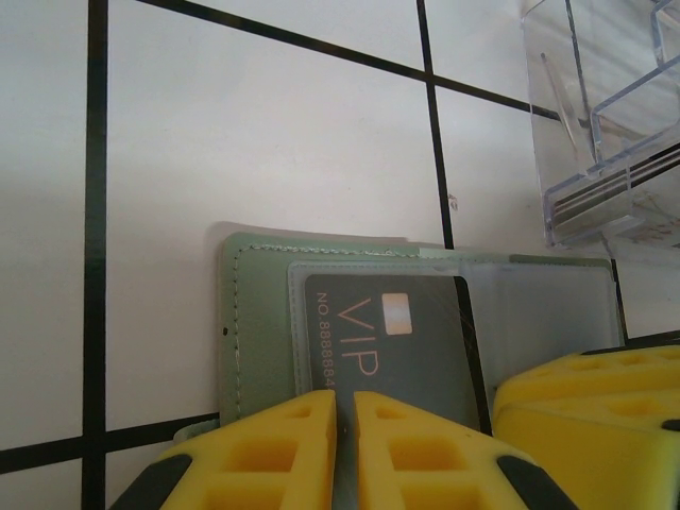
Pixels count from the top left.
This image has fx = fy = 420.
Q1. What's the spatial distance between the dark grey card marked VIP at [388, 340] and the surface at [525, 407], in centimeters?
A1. 3.6 centimeters.

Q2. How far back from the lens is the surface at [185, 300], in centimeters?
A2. 9.3 centimeters.

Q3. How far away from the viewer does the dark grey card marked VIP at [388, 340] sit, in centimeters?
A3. 11.0 centimeters.

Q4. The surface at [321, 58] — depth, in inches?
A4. 4.8 inches.

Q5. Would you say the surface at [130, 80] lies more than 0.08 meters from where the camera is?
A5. Yes.

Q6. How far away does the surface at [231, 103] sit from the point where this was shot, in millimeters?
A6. 106 millimeters.

